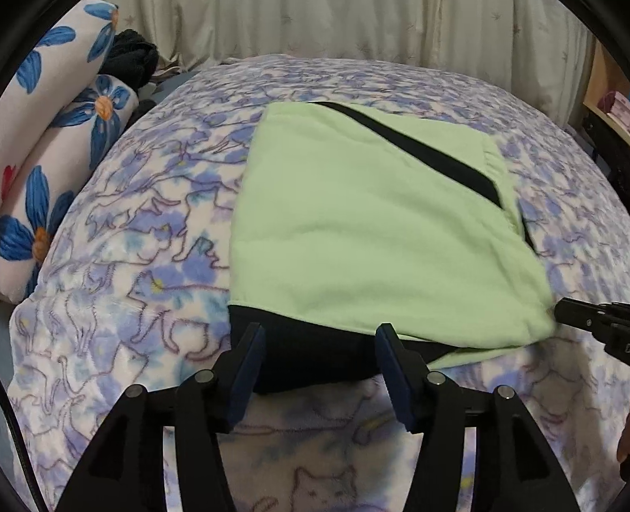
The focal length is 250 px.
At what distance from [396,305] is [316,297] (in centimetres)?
4.9

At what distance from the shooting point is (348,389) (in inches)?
5.80

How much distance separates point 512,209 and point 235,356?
266mm

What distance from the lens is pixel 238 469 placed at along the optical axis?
0.353ft

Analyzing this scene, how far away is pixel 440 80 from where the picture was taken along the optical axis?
23.12 inches

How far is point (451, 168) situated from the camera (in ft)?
0.725

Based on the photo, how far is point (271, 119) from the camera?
25.0 centimetres

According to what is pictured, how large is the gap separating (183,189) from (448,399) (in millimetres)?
310

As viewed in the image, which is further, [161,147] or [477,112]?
[477,112]

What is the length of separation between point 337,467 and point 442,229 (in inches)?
7.25

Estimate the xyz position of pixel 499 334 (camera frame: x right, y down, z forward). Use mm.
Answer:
(131, 54, 135)

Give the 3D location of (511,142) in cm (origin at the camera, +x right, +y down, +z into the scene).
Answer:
(40.0, -24.0, 35.5)

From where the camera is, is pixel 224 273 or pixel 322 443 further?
pixel 224 273

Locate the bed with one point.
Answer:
(127, 251)

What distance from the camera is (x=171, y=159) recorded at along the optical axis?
29.8 centimetres

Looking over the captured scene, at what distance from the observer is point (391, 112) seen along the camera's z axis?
14.30 inches

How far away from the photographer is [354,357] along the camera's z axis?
0.440ft

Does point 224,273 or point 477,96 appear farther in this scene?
point 477,96
